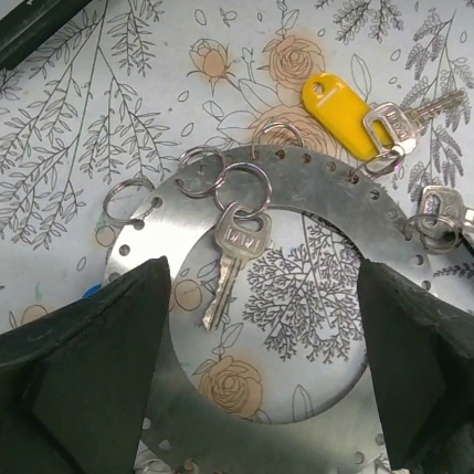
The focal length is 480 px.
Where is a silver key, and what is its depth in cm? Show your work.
Pixel: (243, 242)
Edges: (204, 326), (245, 228)
Span in the image = sqrt((245 - 204)^2 + (326 - 228)^2) = 106 px
Physical span ≈ 4.3 cm
Distance = focal length * physical span / span in the image = 480 * 4.3 / 106 = 19.5 cm
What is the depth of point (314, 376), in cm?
19.6
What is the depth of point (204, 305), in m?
0.196
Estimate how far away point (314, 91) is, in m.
0.216
